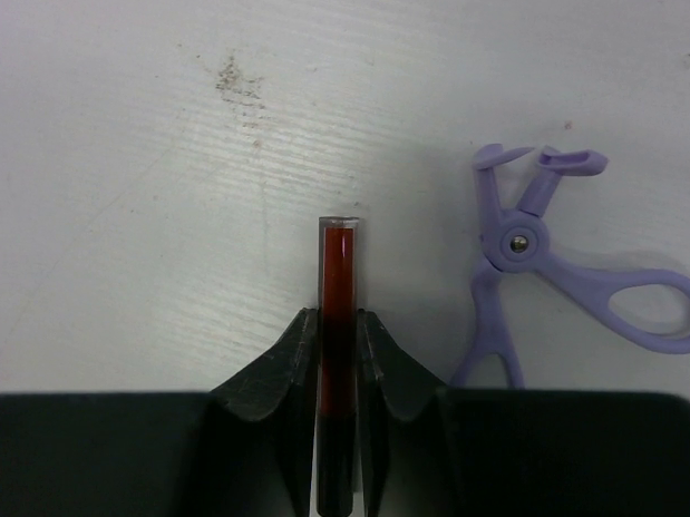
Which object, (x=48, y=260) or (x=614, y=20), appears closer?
(x=614, y=20)

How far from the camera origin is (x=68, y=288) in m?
0.156

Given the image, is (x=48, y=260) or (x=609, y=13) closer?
(x=609, y=13)

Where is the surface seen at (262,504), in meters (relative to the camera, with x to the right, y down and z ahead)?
(-0.012, 0.035, 0.061)

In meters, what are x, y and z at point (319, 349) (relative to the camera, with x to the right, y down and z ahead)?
(-0.008, 0.029, 0.141)

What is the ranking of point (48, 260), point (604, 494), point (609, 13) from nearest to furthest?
point (604, 494), point (609, 13), point (48, 260)

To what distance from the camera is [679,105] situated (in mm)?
134

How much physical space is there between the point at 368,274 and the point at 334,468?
0.066 meters

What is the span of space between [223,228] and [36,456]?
0.401ft

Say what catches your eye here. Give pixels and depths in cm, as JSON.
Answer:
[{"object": "thin dark red stick", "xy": [339, 273], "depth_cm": 14.0}]

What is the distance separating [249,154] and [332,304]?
57 mm

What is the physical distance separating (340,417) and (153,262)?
3.30 inches

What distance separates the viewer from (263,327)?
0.501 feet

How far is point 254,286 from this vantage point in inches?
5.94

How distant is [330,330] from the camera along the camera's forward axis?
144 millimetres

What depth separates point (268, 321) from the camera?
15.2cm

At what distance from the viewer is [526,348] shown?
14.7 centimetres

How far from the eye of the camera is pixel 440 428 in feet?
0.115
